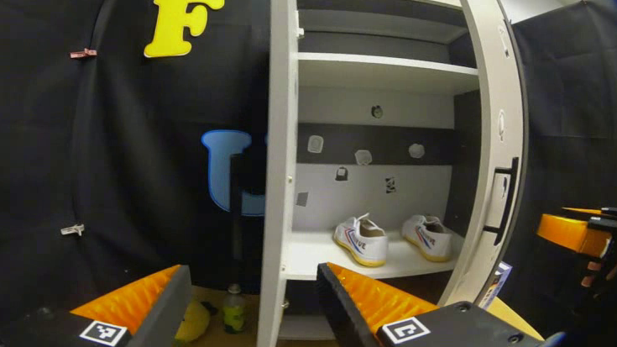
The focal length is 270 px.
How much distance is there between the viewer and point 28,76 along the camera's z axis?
395 mm

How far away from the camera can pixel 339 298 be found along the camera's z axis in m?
0.114

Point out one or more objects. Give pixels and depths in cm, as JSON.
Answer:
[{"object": "yellow ball", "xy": [193, 323], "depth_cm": 56.2}, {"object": "shoe cabinet", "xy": [386, 72], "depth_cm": 50.9}, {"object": "small bottle", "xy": [234, 312], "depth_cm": 61.8}]

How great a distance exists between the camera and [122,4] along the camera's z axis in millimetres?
658

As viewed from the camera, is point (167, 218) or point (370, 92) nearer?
point (370, 92)

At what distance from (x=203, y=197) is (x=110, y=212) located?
0.356 m

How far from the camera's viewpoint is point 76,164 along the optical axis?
2.150 feet

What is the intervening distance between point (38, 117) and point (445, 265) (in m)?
1.151

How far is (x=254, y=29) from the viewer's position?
2.539ft

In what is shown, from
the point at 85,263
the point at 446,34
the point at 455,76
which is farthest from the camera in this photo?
the point at 85,263

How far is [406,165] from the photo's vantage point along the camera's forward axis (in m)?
0.736

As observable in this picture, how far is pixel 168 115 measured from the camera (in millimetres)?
771

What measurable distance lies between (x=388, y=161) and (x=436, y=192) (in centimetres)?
20.5

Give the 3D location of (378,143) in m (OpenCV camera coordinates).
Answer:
(0.194, -0.089, 0.719)

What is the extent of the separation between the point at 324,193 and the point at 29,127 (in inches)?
35.26

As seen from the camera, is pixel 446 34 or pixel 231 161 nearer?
pixel 446 34

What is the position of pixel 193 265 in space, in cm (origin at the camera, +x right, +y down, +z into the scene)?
(-39.6, 39.4, 86.6)

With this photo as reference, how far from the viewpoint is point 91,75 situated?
650mm
